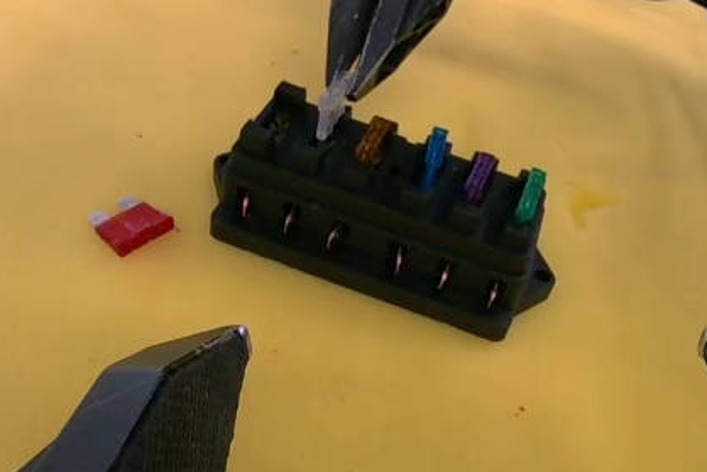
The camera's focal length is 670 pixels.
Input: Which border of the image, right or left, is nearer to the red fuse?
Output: Left.
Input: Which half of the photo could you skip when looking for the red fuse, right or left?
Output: Right.
